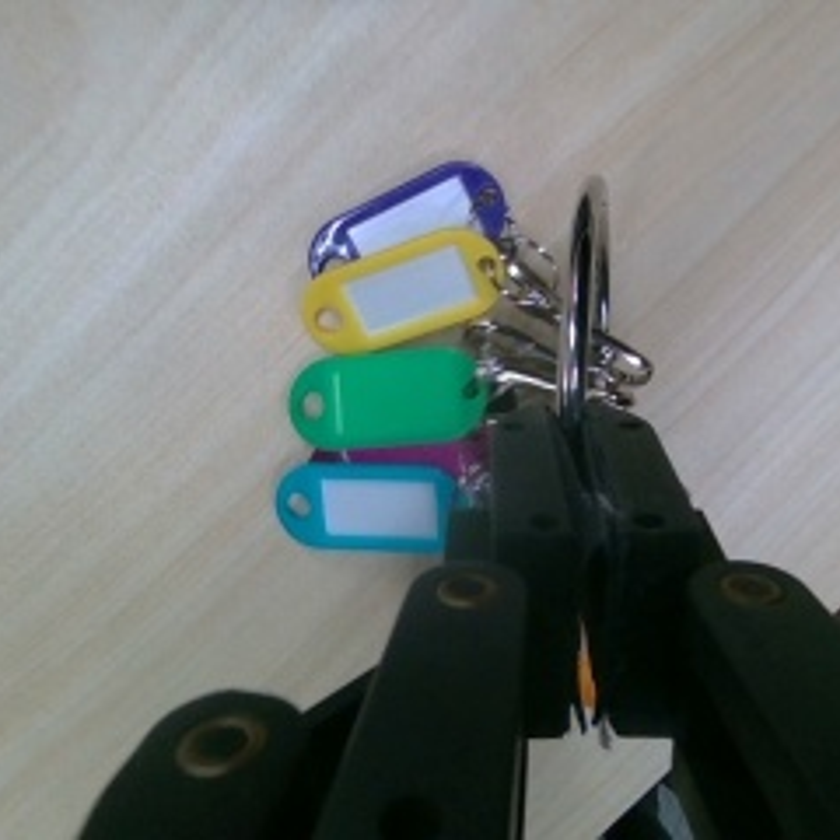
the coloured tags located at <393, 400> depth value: 17.8 centimeters
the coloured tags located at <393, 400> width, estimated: 2.2 centimeters
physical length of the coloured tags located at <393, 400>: 4.7 centimeters
